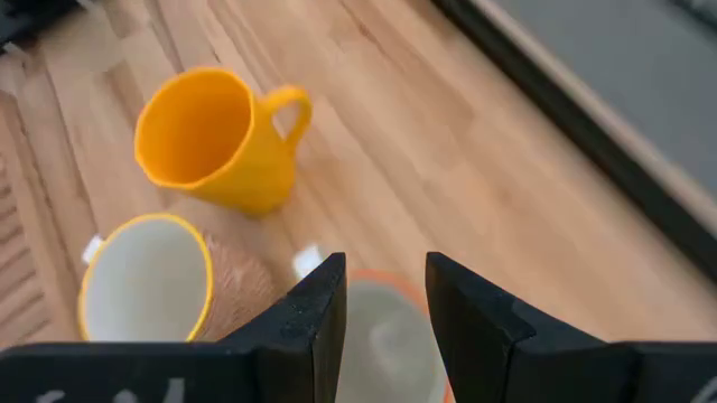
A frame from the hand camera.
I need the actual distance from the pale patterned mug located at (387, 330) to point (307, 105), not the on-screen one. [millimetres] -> 174 mm
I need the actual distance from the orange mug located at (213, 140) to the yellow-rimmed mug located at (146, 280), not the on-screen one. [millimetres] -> 133 mm
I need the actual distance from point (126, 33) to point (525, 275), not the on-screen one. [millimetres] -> 500 mm
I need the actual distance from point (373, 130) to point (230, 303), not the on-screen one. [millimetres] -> 185 mm
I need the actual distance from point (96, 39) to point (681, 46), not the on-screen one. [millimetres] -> 591 mm
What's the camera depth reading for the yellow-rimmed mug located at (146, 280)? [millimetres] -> 216 mm
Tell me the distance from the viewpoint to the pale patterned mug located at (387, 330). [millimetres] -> 266 mm
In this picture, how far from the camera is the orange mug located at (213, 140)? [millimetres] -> 304 mm
